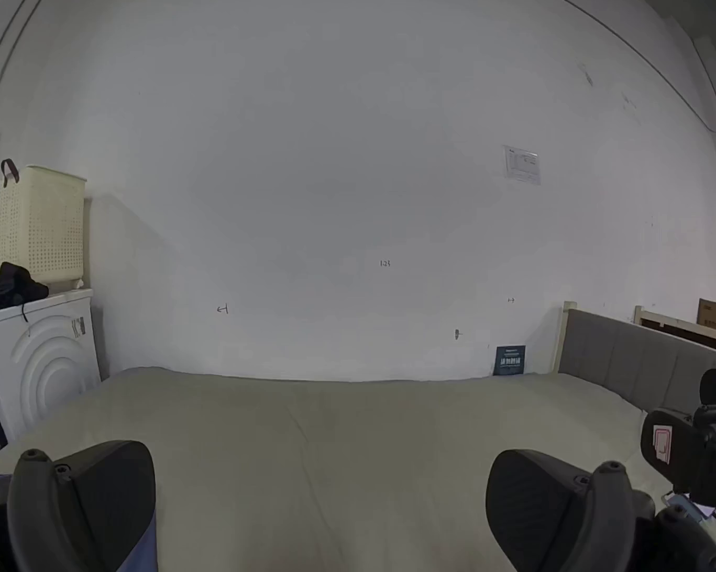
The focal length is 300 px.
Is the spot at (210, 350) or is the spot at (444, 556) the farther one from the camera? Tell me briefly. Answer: Looks like the spot at (210, 350).
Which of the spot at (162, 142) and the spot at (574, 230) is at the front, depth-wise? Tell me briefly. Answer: The nearer one is the spot at (162, 142).
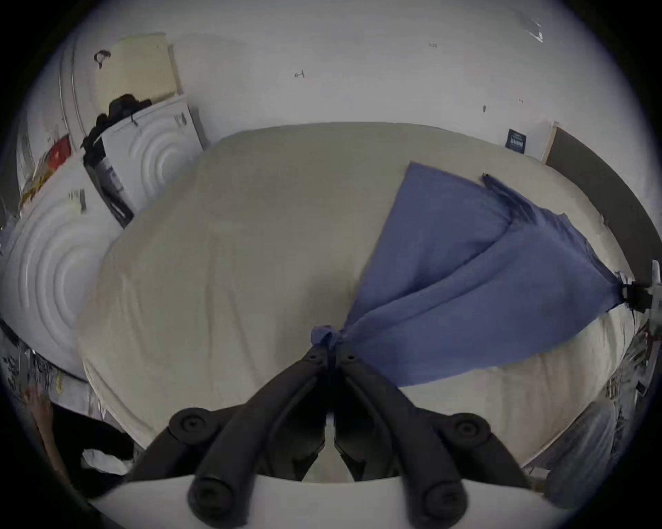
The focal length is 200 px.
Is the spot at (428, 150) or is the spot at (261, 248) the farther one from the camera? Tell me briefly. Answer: Looks like the spot at (428, 150).
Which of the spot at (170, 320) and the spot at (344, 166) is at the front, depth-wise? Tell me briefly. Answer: The nearer one is the spot at (170, 320).
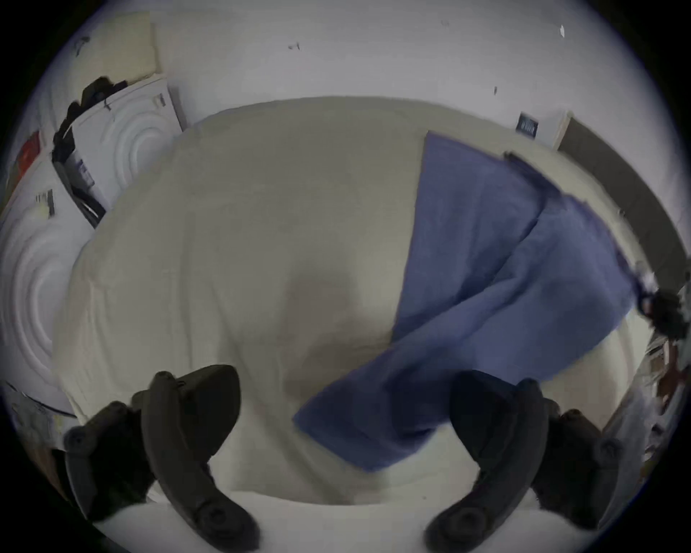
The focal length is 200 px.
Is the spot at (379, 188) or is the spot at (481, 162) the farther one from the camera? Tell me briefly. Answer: Looks like the spot at (481, 162).
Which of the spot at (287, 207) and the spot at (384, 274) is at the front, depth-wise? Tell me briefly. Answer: The nearer one is the spot at (384, 274).
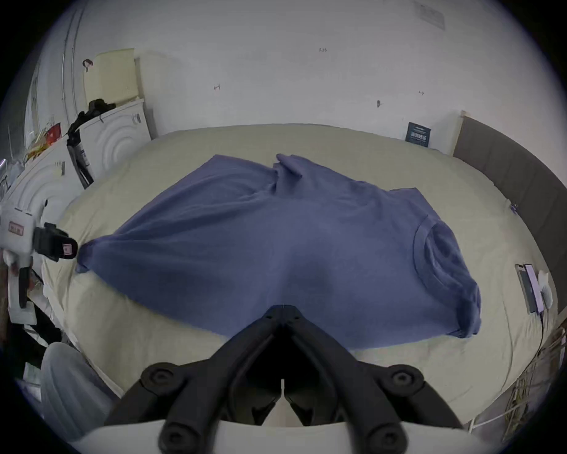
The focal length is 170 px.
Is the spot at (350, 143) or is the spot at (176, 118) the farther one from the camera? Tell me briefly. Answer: Looks like the spot at (176, 118).
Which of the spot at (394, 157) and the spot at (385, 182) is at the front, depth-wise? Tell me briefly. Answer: The nearer one is the spot at (385, 182).
